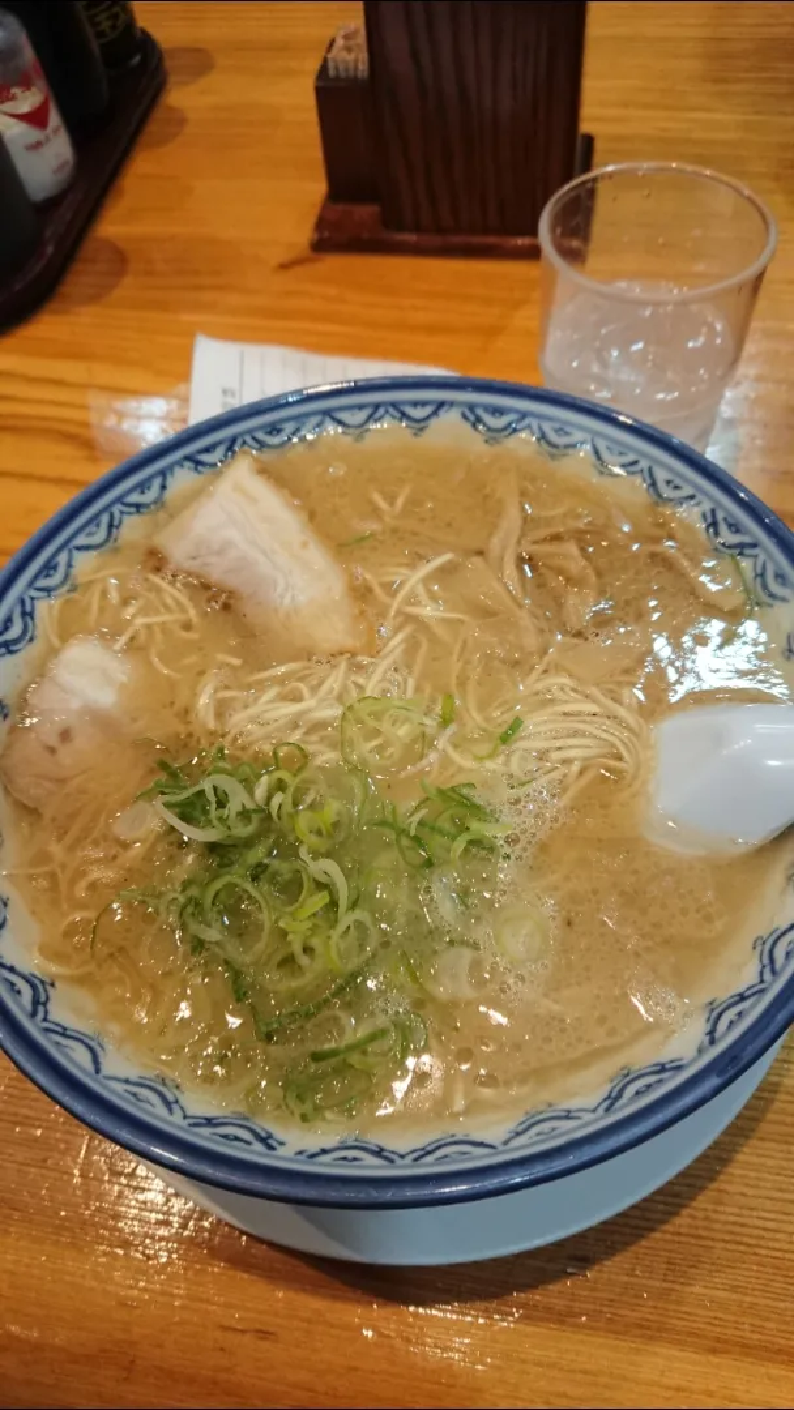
Find the real distance, not the image one, between the white paper slip at (269, 372) and the chashu pork slice at (265, 562).
(1) 0.101 metres (2) 0.460 metres (3) 0.215 metres
1
Is the point at (615, 683) or is the white paper slip the farther one from the camera?
(1) the white paper slip (2) the point at (615, 683)
1
Under 0.2 metres from the camera, the chashu pork slice at (265, 562)?
(1) No (2) Yes
1
Quick one: depth of the point at (489, 51)?
(1) 0.393 metres (2) 0.730 metres
1
What's the depth of the point at (483, 589) in this frame?
(1) 1.145 metres (2) 0.615 metres (3) 0.330 metres
3
What distance is the point at (362, 428) from the camera at?
(1) 0.198 metres (2) 0.354 metres (3) 0.632 metres (4) 1.128 metres
2
If you stretched a string from the point at (362, 428) straight to the point at (483, 589), how long would it be?
(1) 0.162 metres (2) 0.061 metres (3) 0.100 metres
2
